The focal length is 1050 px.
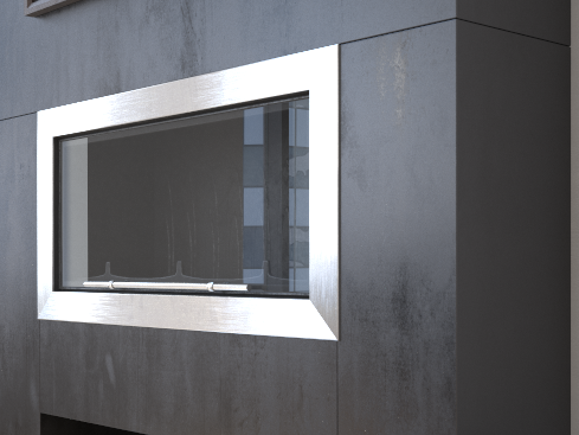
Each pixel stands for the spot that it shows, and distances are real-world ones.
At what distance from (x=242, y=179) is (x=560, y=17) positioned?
637 mm

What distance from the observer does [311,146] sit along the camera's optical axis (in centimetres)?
186

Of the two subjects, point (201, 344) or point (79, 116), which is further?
point (79, 116)

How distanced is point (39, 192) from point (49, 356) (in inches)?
15.7

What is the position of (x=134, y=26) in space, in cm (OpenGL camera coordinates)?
(-34, 41, -227)

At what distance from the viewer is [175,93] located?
7.07 feet

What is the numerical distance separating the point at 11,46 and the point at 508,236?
1491mm

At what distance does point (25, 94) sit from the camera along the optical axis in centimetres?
261

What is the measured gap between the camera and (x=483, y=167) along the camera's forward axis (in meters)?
1.69

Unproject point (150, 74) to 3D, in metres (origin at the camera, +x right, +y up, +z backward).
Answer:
(-0.29, 0.30, -2.23)

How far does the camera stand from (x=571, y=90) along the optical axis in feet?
6.14

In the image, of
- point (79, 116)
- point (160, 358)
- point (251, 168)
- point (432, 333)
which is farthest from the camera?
point (79, 116)

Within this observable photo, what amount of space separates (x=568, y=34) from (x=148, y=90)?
0.86 meters

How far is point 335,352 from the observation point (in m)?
1.81

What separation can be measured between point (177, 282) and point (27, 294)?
1.95 ft

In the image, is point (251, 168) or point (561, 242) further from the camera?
point (251, 168)

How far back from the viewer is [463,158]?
166 centimetres

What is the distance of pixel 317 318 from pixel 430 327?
0.24 metres

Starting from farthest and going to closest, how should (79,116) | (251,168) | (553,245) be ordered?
(79,116) → (251,168) → (553,245)

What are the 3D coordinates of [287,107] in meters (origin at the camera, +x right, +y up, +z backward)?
(-0.01, 0.20, -1.94)

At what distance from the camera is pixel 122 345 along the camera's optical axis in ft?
7.45

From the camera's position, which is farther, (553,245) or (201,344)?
(201,344)

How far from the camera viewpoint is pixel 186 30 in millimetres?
2143
